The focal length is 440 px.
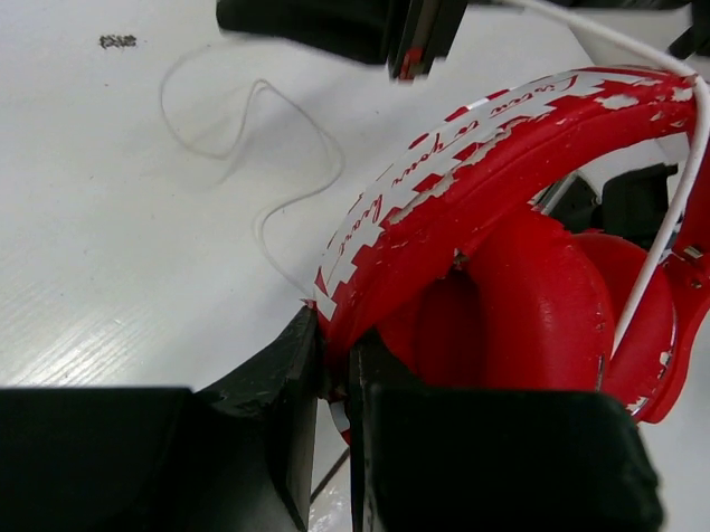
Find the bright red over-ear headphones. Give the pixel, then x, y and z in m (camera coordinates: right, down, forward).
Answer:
(500, 165), at (0.032, -0.022, 0.097)

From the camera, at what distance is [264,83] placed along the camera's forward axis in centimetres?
41.4

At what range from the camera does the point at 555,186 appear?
0.579 metres

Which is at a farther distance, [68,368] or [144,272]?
[144,272]

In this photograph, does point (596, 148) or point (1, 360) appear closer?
point (596, 148)

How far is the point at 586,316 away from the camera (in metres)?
0.106

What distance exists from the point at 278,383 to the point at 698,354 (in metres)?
0.766

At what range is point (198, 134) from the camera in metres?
0.378

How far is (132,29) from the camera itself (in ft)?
1.215

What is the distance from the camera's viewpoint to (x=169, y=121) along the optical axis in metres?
0.369

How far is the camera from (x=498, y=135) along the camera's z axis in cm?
10.1

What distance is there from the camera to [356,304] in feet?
0.351

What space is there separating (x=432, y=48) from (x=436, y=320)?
0.131m

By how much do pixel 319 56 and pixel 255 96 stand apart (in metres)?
0.089

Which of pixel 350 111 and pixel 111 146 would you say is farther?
pixel 350 111

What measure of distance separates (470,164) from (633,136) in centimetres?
4.0

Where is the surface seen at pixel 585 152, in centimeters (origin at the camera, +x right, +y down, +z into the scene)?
(5.3, -2.6, 10.1)

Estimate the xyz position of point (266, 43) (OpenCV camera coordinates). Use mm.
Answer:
(-85, -216, 424)
